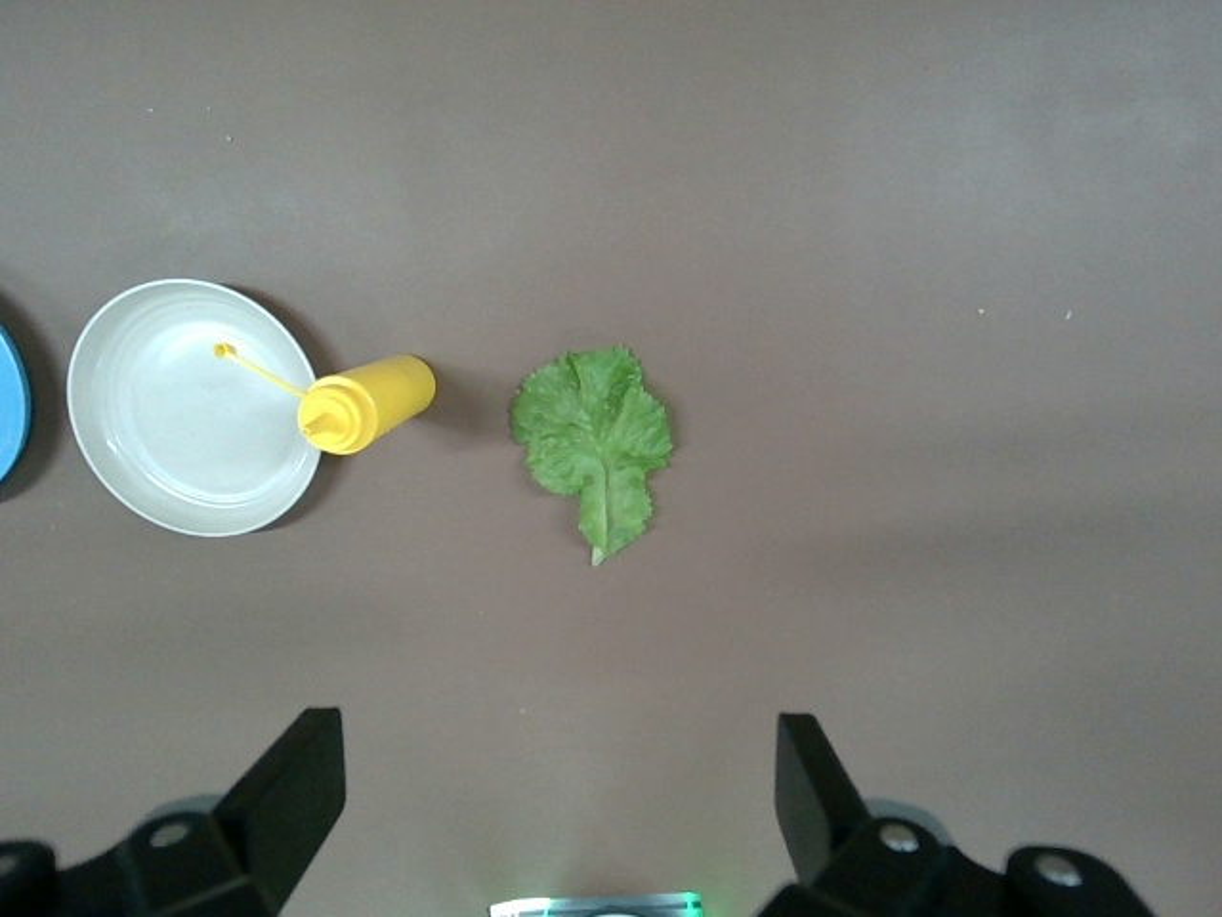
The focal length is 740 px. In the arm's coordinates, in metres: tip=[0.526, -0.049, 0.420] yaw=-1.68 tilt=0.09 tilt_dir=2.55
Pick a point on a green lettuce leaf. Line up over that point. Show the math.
Green lettuce leaf: pixel (587, 421)
Spot straight below the gripper: (618, 435)
Gap right in the image ≈ -0.024 m
Gap up in the image ≈ 0.010 m
Image right, in the arm's axes = (cos(yaw), sin(yaw)) = (cos(-1.68), sin(-1.68)) = (-0.109, -0.994)
Image up, in the arm's axes = (-sin(yaw), cos(yaw)) = (0.994, -0.109)
Move = gap right × image right + gap up × image up = -0.024 × (-0.109, -0.994) + 0.010 × (0.994, -0.109) = (0.013, 0.023) m
New position = tip + move = (0.526, -0.049) + (0.013, 0.023) = (0.539, -0.026) m
Length of the move = √(0.013² + 0.023²) = 0.026 m
Lined up before the move (within 0.02 m)? 0.026 ≥ 0.02, so no
